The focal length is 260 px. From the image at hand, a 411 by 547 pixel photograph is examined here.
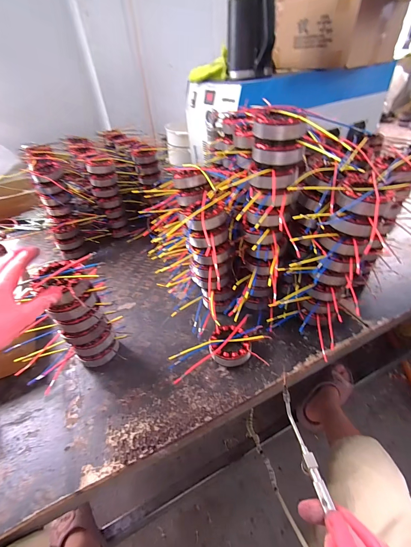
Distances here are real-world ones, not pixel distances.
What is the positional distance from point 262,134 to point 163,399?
508 mm

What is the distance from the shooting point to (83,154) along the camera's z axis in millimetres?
882

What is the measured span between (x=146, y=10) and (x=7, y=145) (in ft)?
4.03

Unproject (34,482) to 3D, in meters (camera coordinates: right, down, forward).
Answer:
(-0.268, 0.327, 0.405)

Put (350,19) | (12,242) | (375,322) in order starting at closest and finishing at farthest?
1. (375,322)
2. (350,19)
3. (12,242)

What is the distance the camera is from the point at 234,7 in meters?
0.74

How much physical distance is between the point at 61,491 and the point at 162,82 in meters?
1.71

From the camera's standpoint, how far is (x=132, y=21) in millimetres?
1233

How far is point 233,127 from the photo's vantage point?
1.801ft

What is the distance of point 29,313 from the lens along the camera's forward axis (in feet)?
1.10

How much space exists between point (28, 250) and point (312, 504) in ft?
1.55

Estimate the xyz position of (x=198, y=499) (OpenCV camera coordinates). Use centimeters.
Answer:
(-2.3, 70.0, 80.1)

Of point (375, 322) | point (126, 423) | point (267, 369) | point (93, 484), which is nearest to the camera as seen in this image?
point (93, 484)

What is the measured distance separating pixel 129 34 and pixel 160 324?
145.0cm

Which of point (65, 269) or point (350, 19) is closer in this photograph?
point (65, 269)

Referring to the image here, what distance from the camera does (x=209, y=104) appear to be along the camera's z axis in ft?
3.02

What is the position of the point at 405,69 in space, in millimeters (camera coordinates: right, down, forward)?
(1415, -1448, 1838)

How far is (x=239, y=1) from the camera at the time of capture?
727mm

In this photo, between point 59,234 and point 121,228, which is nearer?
point 59,234

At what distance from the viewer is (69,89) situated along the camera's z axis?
2.07m

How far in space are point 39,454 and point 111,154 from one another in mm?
949

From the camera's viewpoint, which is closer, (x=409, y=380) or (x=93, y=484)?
(x=93, y=484)

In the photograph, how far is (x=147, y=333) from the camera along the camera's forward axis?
61.6 centimetres
